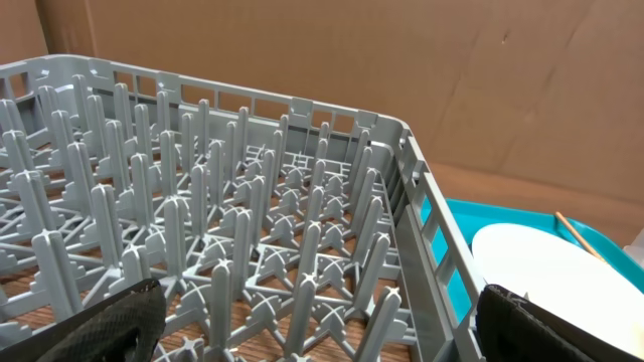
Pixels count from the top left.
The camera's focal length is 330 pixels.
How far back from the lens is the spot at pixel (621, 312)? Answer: About 33.4 cm from the camera.
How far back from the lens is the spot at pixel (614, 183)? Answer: About 60.2 cm from the camera.
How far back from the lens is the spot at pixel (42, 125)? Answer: About 42.1 cm from the camera.
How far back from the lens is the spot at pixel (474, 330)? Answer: About 19.7 cm from the camera.
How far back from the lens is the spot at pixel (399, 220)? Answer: About 37.0 cm from the camera.
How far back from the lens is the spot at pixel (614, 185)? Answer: About 60.5 cm from the camera.
